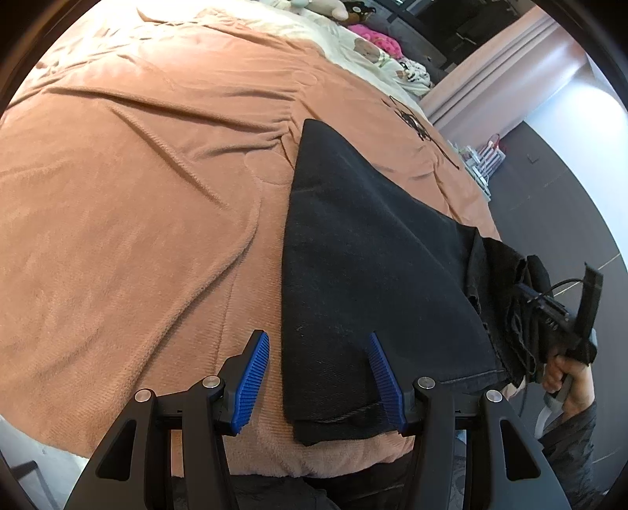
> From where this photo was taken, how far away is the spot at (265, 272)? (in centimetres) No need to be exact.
15 centimetres.
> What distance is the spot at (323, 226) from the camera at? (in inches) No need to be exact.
6 inches.
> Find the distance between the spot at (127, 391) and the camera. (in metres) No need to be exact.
0.08 metres.
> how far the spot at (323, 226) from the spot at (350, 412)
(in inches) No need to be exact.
5 inches.
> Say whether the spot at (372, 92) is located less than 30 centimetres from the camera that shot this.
No.
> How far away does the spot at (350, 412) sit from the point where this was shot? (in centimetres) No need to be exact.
11 centimetres.
